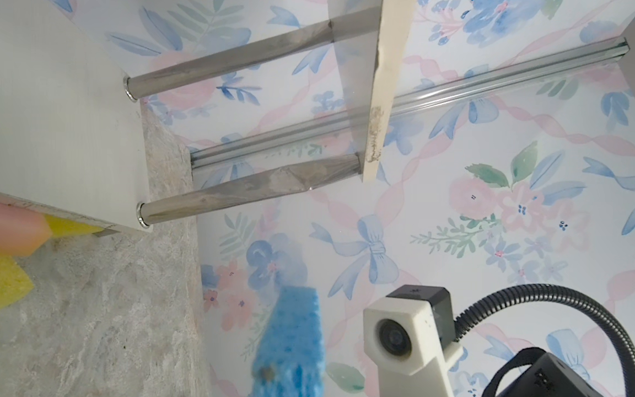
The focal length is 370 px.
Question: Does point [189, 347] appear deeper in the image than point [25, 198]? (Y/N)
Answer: Y

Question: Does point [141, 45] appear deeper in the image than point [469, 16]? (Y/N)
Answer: N

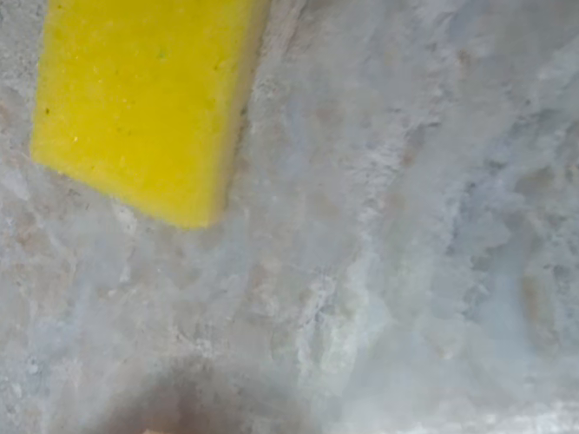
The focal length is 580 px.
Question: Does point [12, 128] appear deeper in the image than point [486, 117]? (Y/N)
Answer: Y

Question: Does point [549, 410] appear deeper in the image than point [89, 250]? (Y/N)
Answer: N

